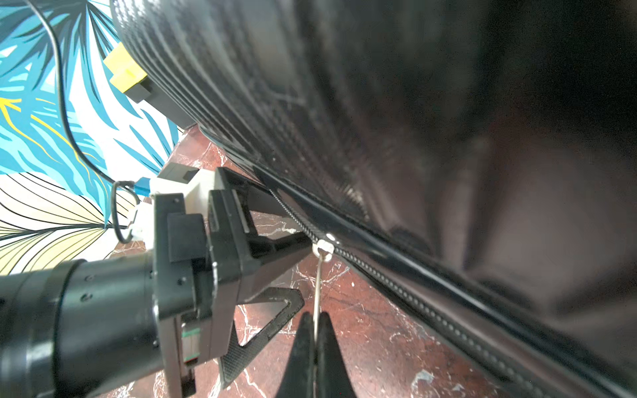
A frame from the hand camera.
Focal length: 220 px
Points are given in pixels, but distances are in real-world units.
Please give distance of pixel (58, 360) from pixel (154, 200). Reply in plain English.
In the real scene, pixel (58, 360) and pixel (154, 200) are separated by 6.3 centimetres, point to point.
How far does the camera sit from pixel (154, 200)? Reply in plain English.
Pixel (154, 200) sits 11.0 centimetres from the camera.
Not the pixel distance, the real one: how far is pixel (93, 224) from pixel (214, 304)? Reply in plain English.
From pixel (93, 224) to pixel (214, 304) it is 60.0 centimetres.
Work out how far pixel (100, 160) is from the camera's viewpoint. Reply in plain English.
Seen from the camera, pixel (100, 160) lies at a depth of 49.9 centimetres.
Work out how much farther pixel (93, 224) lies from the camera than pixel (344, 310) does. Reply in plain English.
The additional distance from the camera to pixel (93, 224), beyond pixel (344, 310), is 29.5 centimetres.
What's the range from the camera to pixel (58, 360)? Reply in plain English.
The photo places pixel (58, 360) at a depth of 8.2 centimetres.
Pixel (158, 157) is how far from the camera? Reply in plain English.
By my estimate, pixel (158, 157) is 59.5 centimetres from the camera.
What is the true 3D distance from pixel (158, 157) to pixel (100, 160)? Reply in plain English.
Straight-line distance, pixel (158, 157) to pixel (100, 160): 11.7 centimetres.
